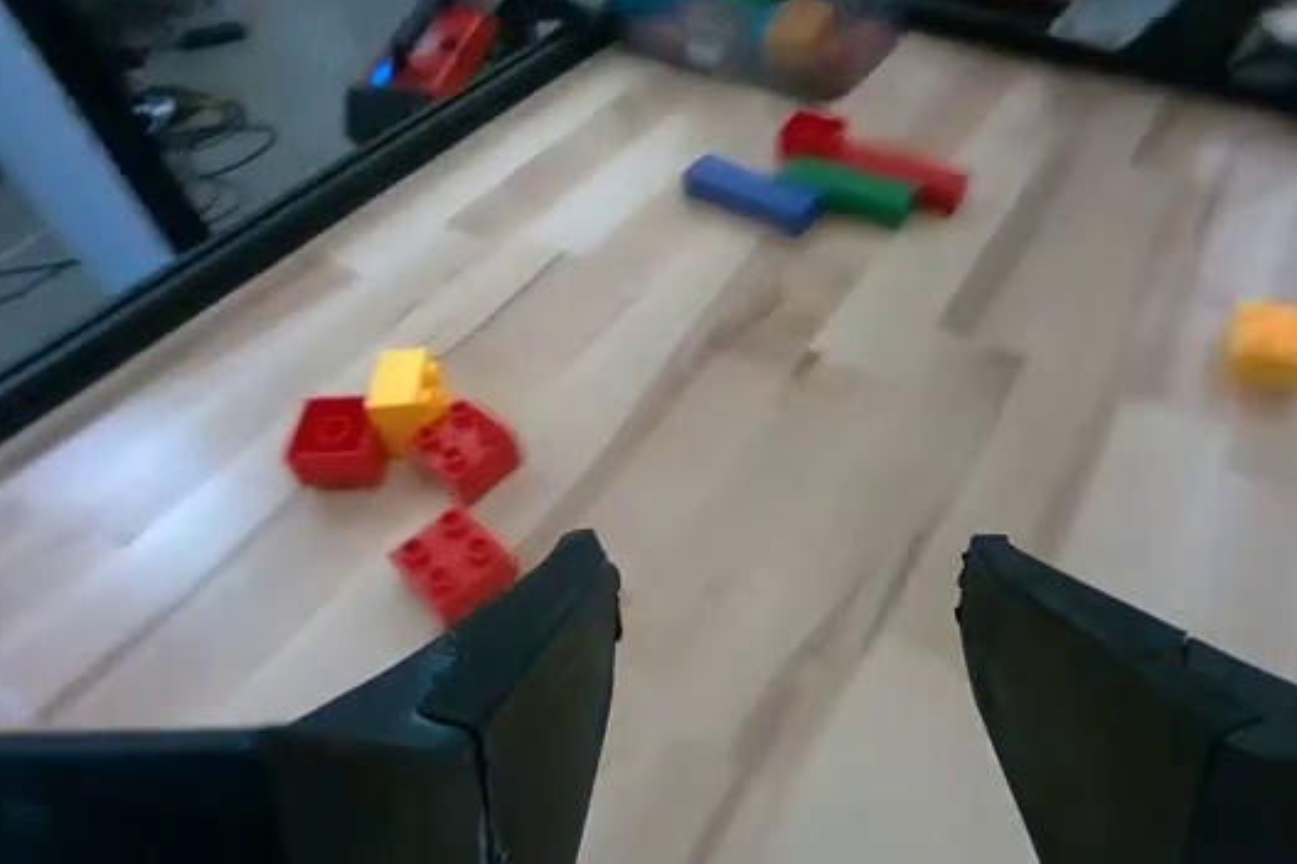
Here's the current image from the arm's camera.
**Which side edge of the frame is the small yellow block seen at [407, 397] closest to: left or right?**
left

**With a horizontal ruler's zero at the left edge of the photo, which has the larger reading, the blue bar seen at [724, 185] or the small yellow block seen at [407, 397]?**
the blue bar

**Working up from the photo's lower edge, would the small red four-stud block seen at [456, 567] be met later than the blue bar?**
no

**When passing the small red four-stud block seen at [456, 567] over to the blue bar, does the object travel rightward in the photo?**
yes

